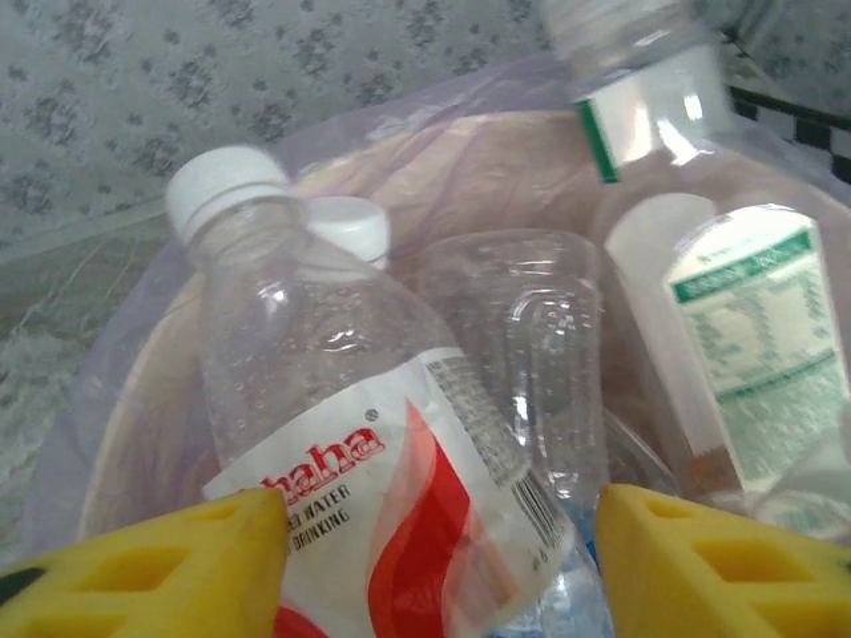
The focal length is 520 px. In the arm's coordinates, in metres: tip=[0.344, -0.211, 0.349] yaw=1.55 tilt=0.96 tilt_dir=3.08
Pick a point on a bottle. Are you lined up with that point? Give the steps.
Bottle: pixel (716, 289)
Going straight down, the gripper lands at: (431, 536)
Offset right in the picture ~ 0.082 m
Offset up in the picture ~ 0.068 m
Picture right, in the arm's axes = (cos(yaw), sin(yaw)) = (cos(1.55), sin(1.55)) = (0.021, 1.000)
Picture up, in the arm's axes = (-sin(yaw), cos(yaw)) = (-1.000, 0.021)
Move = offset right * picture right + offset up * picture up = 0.082 * (0.021, 1.000) + 0.068 * (-1.000, 0.021) = (-0.066, 0.083) m
Target = tip + move = (0.344, -0.211) + (-0.066, 0.083) = (0.278, -0.128) m
Distance to move = sqrt((-0.066)**2 + 0.083**2) = 0.106 m
Lined up (within 0.02 m)? 0.106 >= 0.02, so no
